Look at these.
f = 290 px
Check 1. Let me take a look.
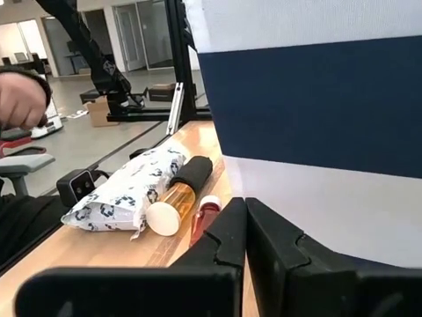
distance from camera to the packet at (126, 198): 0.35 metres
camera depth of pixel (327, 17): 0.10 metres
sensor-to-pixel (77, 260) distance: 0.34 metres
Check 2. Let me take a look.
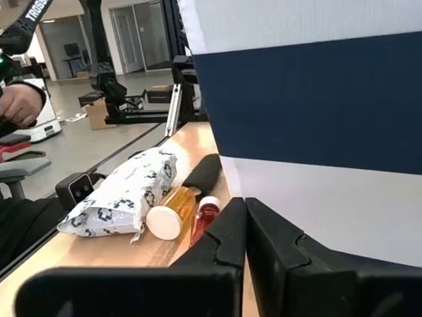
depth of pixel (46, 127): 3.61 metres
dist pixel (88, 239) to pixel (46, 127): 3.79 metres
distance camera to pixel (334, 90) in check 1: 0.12 metres
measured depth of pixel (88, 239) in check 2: 0.38 metres
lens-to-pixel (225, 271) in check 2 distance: 0.03 metres
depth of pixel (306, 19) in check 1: 0.11 metres
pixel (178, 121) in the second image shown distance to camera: 0.77 metres
